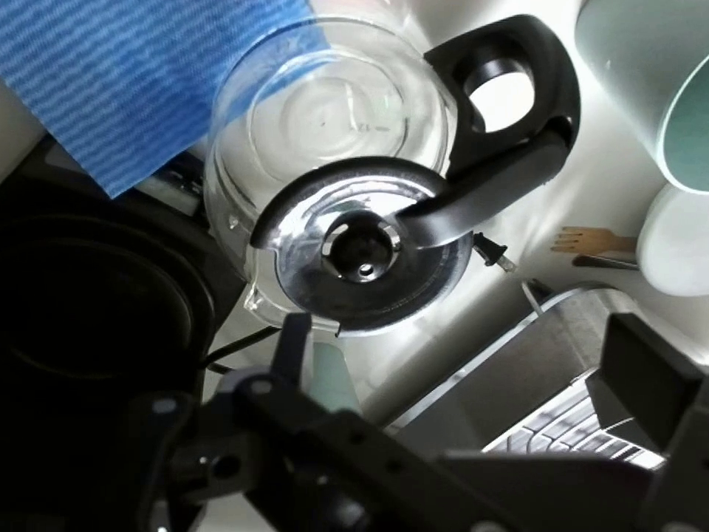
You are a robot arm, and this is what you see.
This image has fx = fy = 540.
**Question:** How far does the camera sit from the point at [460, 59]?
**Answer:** About 286 millimetres.

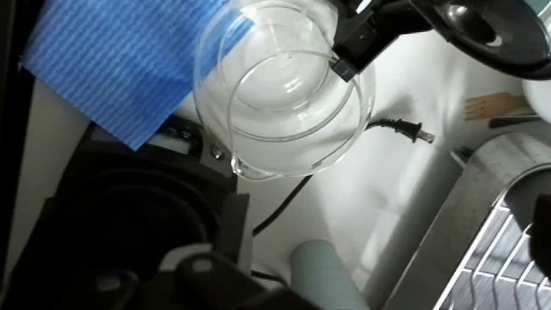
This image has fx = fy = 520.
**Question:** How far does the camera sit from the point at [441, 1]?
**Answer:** About 272 millimetres.

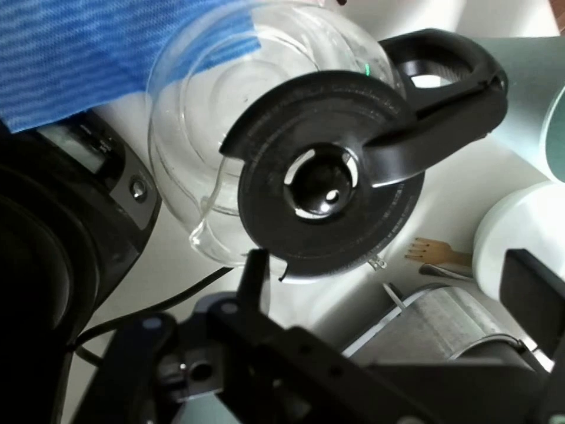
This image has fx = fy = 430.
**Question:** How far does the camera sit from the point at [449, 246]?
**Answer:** About 430 millimetres.

